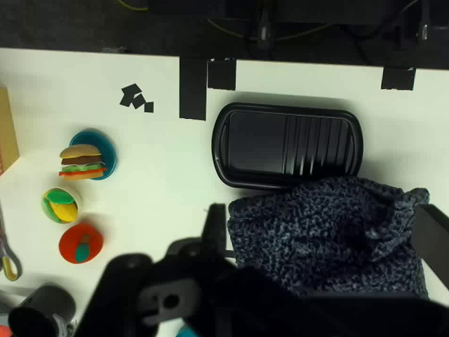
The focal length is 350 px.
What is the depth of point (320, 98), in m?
0.593
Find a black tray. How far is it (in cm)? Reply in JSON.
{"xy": [281, 146], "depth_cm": 62.0}
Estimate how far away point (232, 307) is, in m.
0.090
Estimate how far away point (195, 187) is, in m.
0.689
